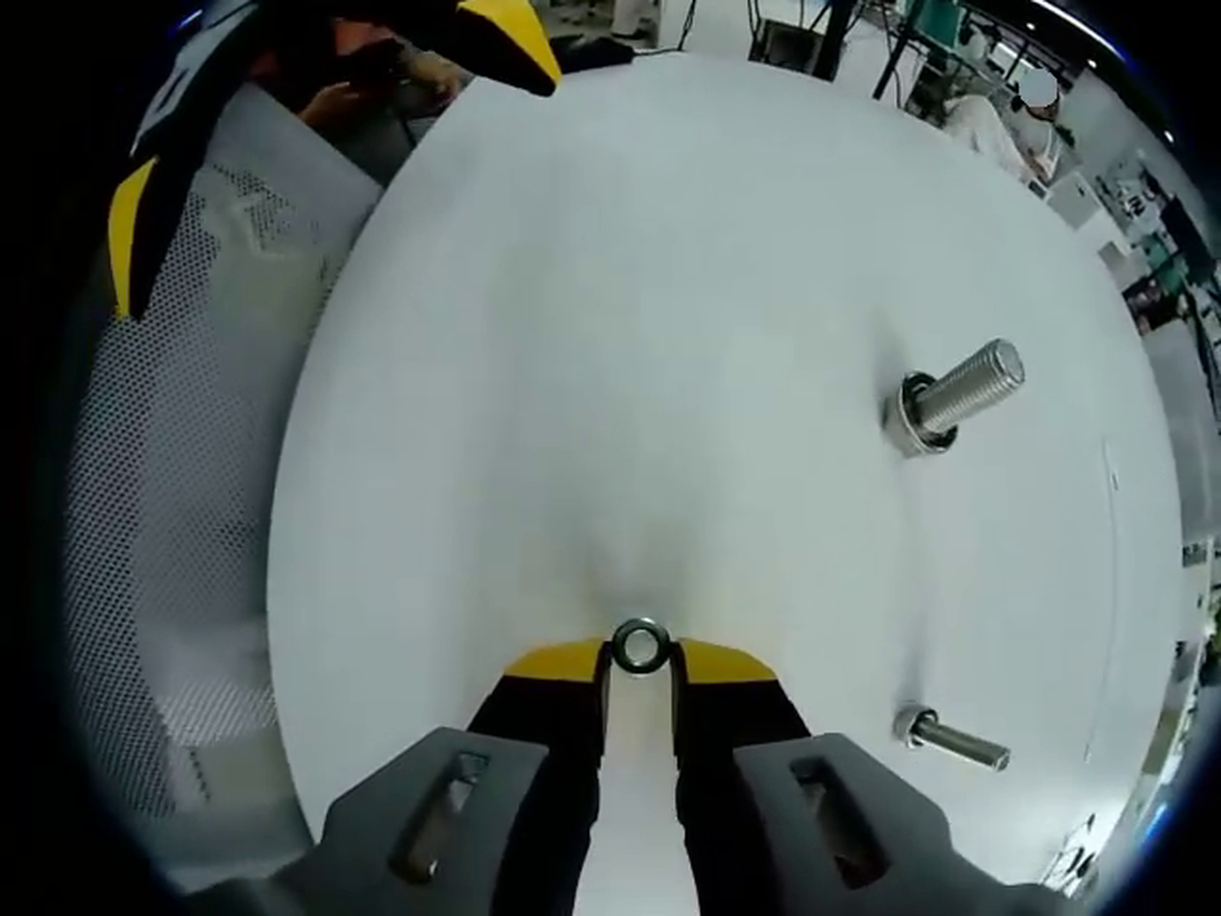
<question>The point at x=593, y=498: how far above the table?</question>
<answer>0.0 cm</answer>
